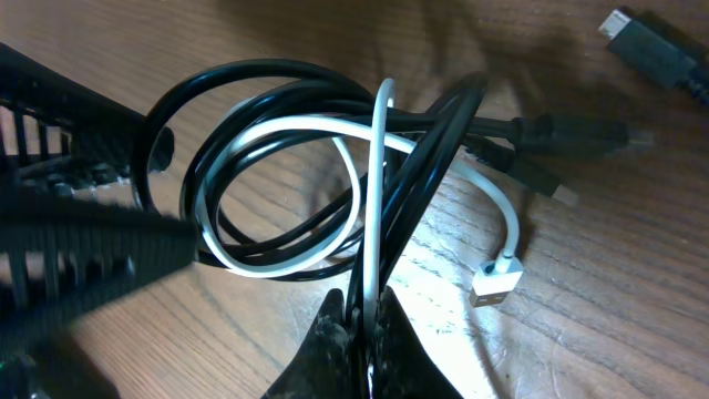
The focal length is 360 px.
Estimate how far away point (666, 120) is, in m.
0.107
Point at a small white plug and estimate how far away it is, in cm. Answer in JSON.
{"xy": [499, 275], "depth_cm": 13.2}
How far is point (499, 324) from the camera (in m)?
0.137
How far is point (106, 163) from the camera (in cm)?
10.7
